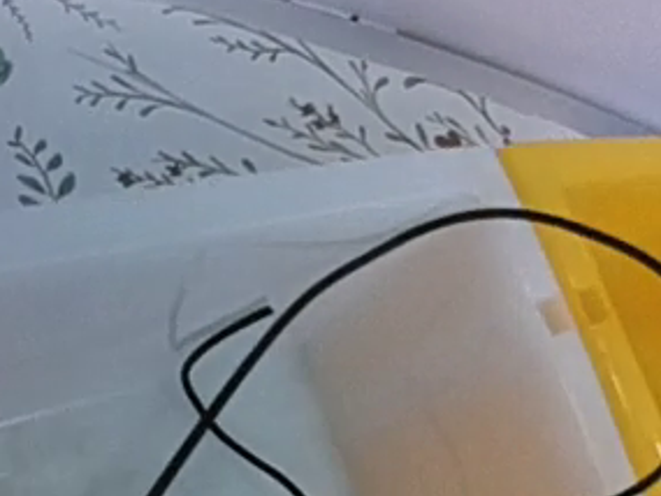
Quick one: depth of point (485, 188)? Answer in inches. Tell me briefly.
Maybe 5.6 inches.
Which is at less depth: point (381, 492) or point (608, 89)? Answer in a sentence.
Pretty sure it's point (381, 492).
Range to point (337, 110)? Answer in inches. Answer in a sentence.
That's 9.6 inches.
Give me the depth of point (100, 103). Answer in inches. Tell me briefly.
Looks like 8.2 inches.
depth of point (578, 235)
Answer in inches. Tell me briefly.
Around 5.8 inches.
what is distance of point (193, 471) to the camera
Answer in inches. Answer in a sentence.
That's 6.7 inches.
What is the Euclidean distance between point (100, 103) and point (578, 235)? Answer in inches. Answer in a sentence.
I get 5.1 inches.
